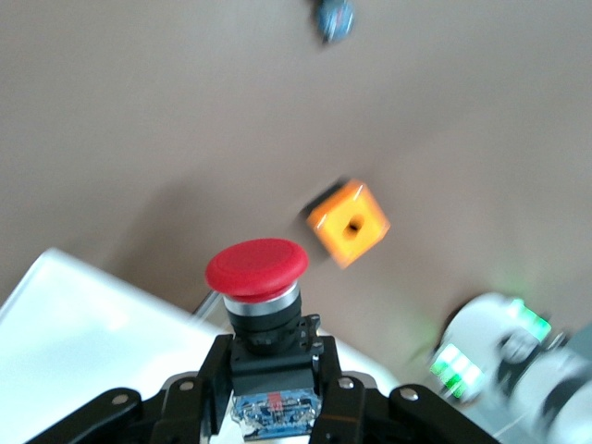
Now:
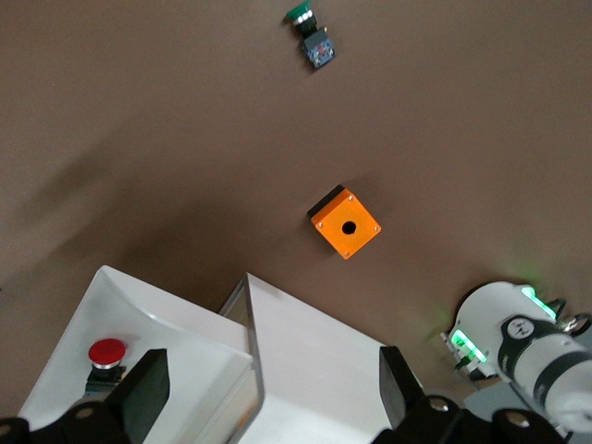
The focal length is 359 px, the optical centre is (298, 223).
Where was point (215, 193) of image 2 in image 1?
[197, 178]
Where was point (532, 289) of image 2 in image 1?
[521, 302]
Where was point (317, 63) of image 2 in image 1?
[334, 34]
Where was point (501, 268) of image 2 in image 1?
[493, 279]
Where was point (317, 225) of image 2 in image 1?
[318, 222]
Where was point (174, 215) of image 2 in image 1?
[144, 201]
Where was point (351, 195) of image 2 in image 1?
[361, 186]
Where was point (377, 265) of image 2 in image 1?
[372, 272]
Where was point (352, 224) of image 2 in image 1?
[358, 222]
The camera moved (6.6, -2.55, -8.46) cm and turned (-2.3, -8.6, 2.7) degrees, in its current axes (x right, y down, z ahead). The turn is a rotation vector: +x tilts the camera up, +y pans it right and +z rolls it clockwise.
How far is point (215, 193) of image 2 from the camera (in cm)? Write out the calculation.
Match in image 1: (197, 178)
Lens distortion: small
Without the rotation = (197, 178) rotated by (2.3, 8.6, -2.7) degrees = (251, 168)
Shift in x = 251 − 215 = 36 px
Pixels from centre = 251 − 298 = -47 px
Depth = (focal length × move right − pixels from centre × move ahead) ÷ shift = (359 × 6.6 − (-47) × (-8.46)) ÷ 36 = (2369.4 − 397.62) ÷ 36 = 1971.78 ÷ 36 = 54.8 cm
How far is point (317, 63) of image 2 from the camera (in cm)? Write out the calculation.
Match in image 1: (334, 34)
Lens distortion: small
Without the rotation = (334, 34) rotated by (2.3, 8.6, -2.7) degrees = (381, 7)
Shift in x = 381 − 317 = 64 px
Pixels from centre = 381 − 298 = 83 px
Depth = (focal length × move right − pixels from centre × move ahead) ÷ shift = (359 × 6.6 − 83 × (-8.46)) ÷ 64 = (2369.4 − (-702.18)) ÷ 64 = 3071.58 ÷ 64 = 48.0 cm
